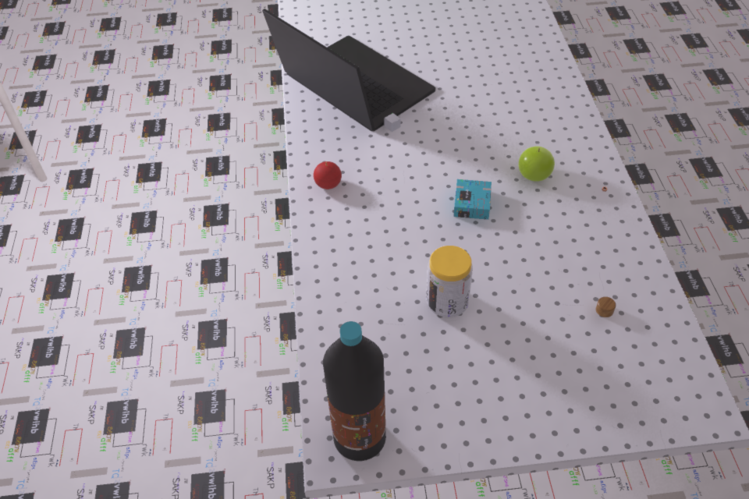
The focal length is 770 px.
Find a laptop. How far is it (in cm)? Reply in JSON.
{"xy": [345, 76], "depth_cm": 167.7}
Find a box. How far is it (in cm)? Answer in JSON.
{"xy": [472, 199], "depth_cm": 159.1}
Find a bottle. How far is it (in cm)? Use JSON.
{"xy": [356, 394], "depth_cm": 109.1}
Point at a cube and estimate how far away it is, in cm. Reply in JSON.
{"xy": [392, 122], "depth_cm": 176.0}
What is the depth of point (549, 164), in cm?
161.7
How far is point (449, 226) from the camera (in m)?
1.584
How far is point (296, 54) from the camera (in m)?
1.793
